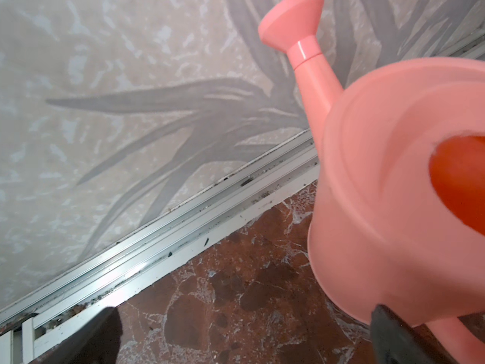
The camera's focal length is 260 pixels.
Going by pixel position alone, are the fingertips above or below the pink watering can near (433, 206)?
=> below
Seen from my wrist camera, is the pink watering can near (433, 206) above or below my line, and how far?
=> up 42 mm
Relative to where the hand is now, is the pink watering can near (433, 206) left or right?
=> right
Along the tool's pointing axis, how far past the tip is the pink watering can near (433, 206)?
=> 7 mm
